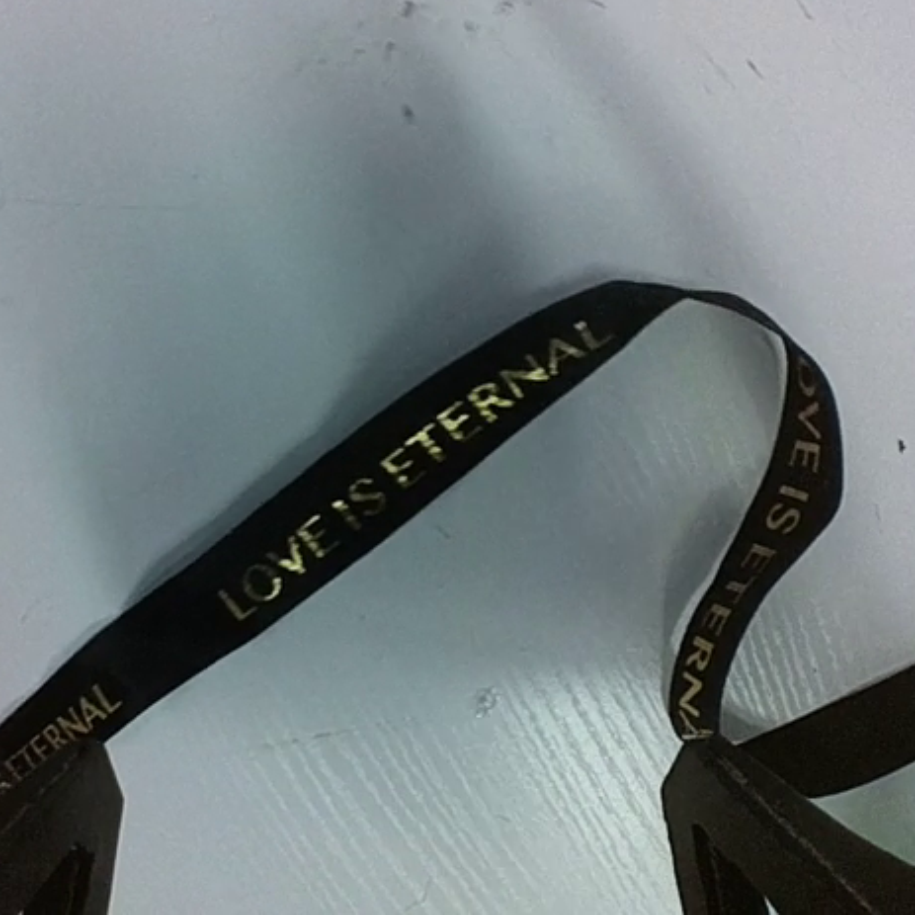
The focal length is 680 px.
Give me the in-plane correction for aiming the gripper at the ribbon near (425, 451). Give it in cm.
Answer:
Needs 0.6 centimetres right and 1.5 centimetres up to point at the ribbon near (425, 451).
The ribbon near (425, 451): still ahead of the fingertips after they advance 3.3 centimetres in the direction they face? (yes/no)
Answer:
yes
